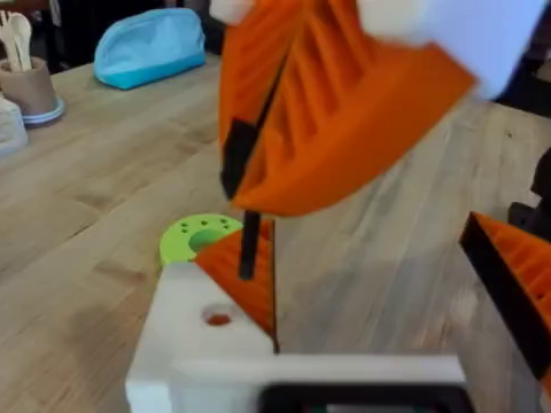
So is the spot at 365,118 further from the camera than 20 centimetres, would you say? No.
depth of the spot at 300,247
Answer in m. 0.42 metres.
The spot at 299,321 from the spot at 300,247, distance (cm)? 9 centimetres.
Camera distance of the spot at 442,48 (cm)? 9 centimetres.
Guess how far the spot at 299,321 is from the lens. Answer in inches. 14 inches.
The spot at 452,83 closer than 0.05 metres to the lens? No.
